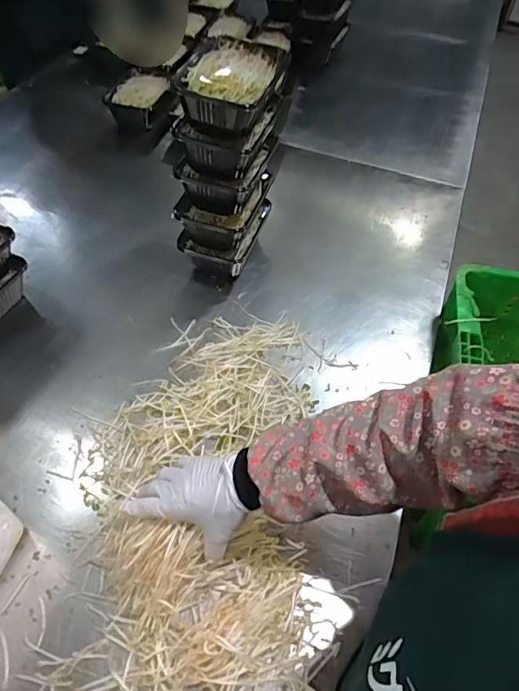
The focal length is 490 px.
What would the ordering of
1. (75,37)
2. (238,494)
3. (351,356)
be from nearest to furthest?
(238,494)
(351,356)
(75,37)

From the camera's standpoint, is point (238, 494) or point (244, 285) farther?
point (244, 285)

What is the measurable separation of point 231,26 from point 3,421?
3.661ft

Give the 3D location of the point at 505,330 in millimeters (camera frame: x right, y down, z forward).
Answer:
(433, -27, 862)

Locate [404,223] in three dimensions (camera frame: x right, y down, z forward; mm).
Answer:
(306, -256, 1029)

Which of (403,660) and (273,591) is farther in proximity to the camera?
(273,591)

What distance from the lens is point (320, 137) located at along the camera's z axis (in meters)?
1.170

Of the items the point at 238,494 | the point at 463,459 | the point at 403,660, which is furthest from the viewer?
the point at 238,494

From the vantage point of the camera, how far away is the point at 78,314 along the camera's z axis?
31.22 inches

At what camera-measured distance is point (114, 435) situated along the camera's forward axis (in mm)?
668

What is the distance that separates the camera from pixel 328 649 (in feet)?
1.737

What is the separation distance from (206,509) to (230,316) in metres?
0.371

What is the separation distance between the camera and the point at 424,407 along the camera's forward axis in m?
0.411

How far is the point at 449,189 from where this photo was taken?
3.552ft

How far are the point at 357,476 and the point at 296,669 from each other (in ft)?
0.773

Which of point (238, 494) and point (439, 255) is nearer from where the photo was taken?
point (238, 494)

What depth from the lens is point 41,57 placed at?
1422mm

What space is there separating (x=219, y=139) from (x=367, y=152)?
65.5cm

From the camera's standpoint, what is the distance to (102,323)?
78.4cm

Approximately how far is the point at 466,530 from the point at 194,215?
1.993 feet

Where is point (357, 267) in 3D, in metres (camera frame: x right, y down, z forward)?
(0.177, -0.142, 0.890)

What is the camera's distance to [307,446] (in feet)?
1.532

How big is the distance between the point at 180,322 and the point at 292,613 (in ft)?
1.472
